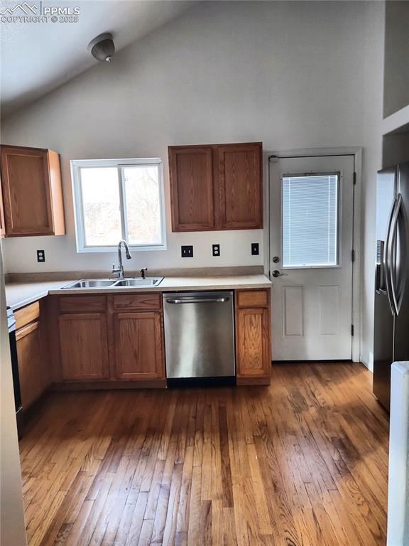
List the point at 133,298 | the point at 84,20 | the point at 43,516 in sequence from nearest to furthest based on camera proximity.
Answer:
1. the point at 43,516
2. the point at 84,20
3. the point at 133,298

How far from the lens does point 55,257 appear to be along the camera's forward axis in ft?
12.7

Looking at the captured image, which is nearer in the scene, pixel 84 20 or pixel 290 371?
pixel 84 20

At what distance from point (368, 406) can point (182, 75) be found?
10.6 feet

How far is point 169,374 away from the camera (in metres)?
3.39

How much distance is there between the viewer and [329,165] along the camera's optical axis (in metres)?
3.71

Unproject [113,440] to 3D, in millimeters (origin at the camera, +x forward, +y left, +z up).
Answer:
(2645, 608, -1114)

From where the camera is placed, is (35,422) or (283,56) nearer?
(35,422)

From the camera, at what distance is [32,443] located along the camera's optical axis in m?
2.63

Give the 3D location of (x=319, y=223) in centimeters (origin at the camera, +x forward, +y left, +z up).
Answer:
(375, -109, 47)

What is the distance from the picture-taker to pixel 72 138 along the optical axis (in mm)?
3732

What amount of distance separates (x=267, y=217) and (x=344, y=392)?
1695 mm

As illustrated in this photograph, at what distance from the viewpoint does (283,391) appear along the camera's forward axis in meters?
3.30

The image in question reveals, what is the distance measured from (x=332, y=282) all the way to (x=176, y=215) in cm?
163

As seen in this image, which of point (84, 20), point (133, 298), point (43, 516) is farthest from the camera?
point (133, 298)

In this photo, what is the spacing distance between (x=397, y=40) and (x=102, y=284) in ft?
10.5

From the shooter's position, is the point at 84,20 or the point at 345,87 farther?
the point at 345,87

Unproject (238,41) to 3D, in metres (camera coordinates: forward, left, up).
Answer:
(3.62, -0.31, 2.11)

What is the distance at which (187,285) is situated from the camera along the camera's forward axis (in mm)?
3305

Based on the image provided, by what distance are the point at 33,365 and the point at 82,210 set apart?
1.53m

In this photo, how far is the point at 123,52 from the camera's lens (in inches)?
143

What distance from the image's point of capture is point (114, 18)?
2.98 m

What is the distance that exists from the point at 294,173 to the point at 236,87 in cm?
95
